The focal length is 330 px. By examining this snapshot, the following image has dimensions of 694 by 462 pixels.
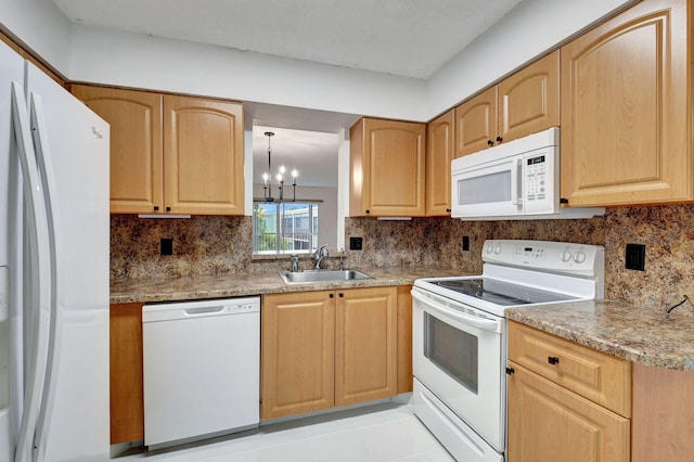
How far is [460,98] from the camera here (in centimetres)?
211

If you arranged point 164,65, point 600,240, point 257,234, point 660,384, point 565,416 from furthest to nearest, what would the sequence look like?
1. point 257,234
2. point 164,65
3. point 600,240
4. point 565,416
5. point 660,384

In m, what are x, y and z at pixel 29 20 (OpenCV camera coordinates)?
(-1.40, -0.93, 1.46)

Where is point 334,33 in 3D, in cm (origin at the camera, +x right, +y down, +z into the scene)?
(-7, -112, 186)

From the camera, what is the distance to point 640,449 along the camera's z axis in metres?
0.98

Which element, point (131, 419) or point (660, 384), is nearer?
point (660, 384)

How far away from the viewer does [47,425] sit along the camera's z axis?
790 mm

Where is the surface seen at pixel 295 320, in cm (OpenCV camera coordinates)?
(-30, 52, 193)

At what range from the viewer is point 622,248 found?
5.00 feet

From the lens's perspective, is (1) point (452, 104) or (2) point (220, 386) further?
(1) point (452, 104)

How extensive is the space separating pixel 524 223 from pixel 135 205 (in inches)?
91.1

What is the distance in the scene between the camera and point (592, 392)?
108 centimetres

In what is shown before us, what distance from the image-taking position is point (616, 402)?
1013mm

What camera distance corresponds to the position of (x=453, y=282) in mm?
2045

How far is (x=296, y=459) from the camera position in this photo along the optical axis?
1722 millimetres

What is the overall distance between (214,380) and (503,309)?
1518mm

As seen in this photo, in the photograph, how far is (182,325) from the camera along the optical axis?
173 centimetres

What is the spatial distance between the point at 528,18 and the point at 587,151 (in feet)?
2.49

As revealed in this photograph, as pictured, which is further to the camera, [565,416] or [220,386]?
[220,386]

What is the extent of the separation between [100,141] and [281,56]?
132 centimetres

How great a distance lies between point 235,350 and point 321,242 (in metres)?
6.07

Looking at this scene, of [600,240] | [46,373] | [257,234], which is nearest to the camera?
[46,373]

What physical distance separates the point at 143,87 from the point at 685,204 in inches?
105
